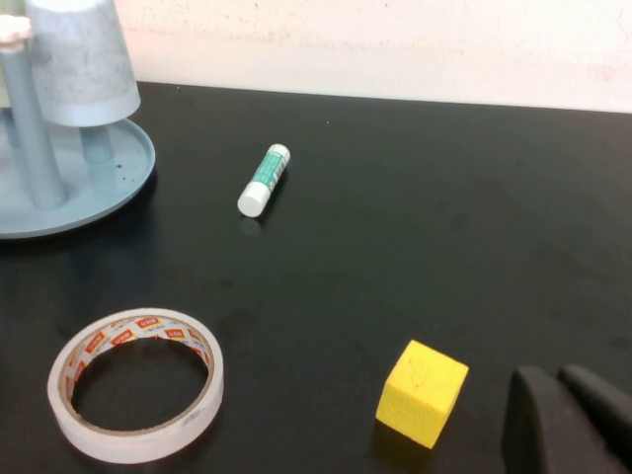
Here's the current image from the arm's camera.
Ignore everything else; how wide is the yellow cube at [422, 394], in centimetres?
About 3.8 cm
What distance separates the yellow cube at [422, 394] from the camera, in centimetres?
About 33.3 cm
